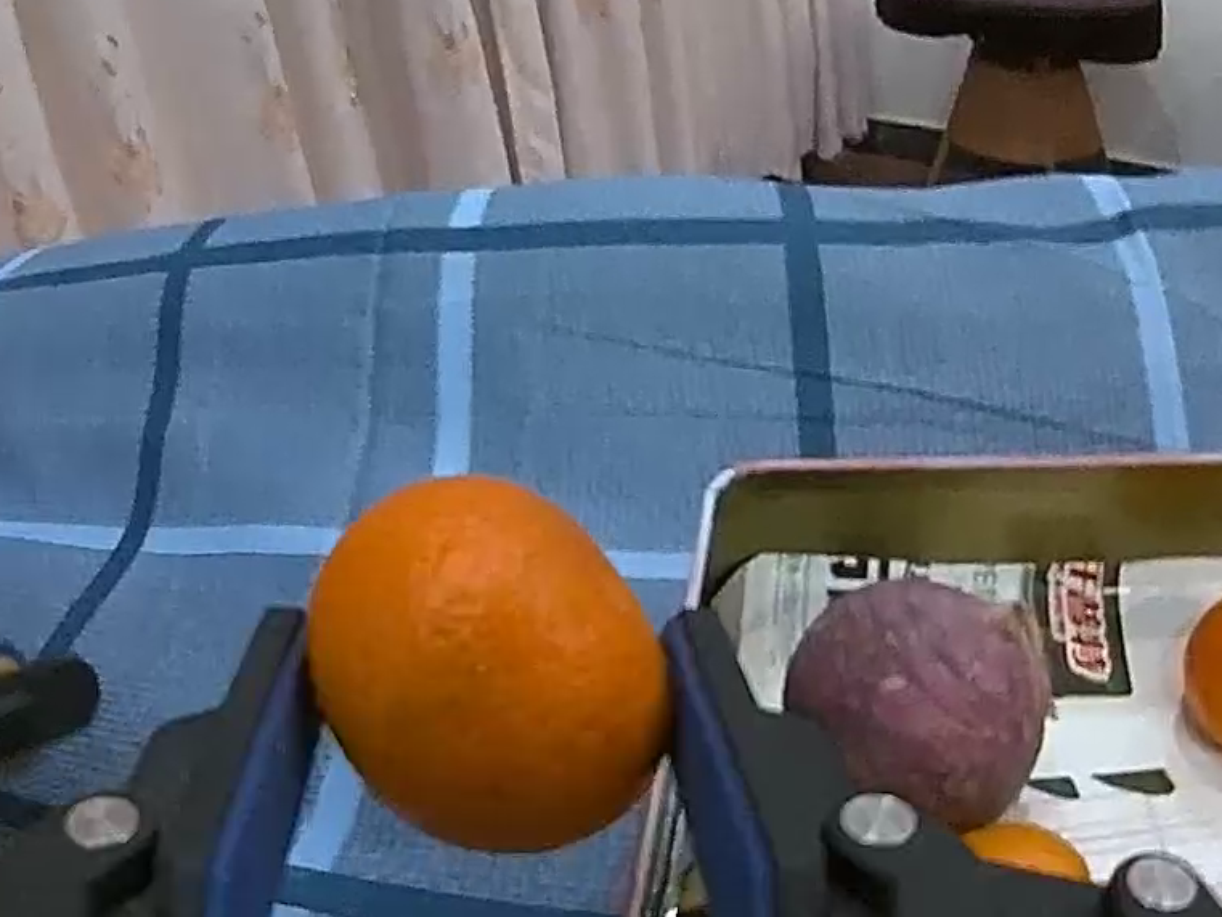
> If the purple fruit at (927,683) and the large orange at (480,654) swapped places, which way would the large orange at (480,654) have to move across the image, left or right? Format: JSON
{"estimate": "right"}
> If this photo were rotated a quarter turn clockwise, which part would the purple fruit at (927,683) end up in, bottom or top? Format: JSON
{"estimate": "bottom"}
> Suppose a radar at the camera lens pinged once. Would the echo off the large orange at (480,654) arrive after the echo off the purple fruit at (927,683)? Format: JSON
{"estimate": "no"}
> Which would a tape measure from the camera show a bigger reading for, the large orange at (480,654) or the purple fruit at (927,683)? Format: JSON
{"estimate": "the purple fruit"}
